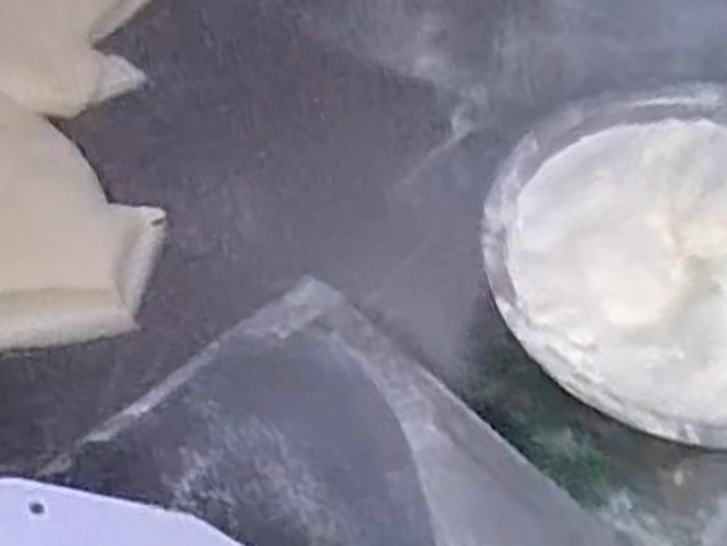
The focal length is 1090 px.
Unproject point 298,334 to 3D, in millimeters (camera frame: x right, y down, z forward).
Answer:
(-41, 39, 680)

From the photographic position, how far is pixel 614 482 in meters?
0.729

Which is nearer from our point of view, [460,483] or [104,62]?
[460,483]

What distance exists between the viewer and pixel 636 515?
716 mm

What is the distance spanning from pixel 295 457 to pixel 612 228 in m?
0.303

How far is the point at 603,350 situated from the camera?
720 mm

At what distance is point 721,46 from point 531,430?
1.328 ft

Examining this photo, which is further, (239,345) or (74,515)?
(239,345)

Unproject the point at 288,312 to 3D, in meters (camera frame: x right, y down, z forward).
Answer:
(-0.047, 0.025, 0.687)

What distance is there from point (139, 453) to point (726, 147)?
0.474 metres

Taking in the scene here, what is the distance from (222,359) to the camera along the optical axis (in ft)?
2.176

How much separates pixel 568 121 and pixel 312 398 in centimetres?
29.9

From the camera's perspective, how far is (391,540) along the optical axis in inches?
23.35

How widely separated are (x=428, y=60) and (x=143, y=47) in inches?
9.91

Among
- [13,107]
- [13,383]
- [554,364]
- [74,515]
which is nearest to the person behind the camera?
[74,515]

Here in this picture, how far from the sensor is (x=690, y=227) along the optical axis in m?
0.791

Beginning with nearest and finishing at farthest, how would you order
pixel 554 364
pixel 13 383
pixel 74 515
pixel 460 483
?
pixel 74 515 → pixel 460 483 → pixel 554 364 → pixel 13 383

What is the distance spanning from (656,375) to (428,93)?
0.353 meters

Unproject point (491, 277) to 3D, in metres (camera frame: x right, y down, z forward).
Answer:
(0.085, 0.004, 0.737)

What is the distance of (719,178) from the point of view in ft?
2.631

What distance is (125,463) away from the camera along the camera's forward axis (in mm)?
621

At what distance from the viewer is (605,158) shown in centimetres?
80.7

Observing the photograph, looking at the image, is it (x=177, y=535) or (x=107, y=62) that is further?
(x=107, y=62)
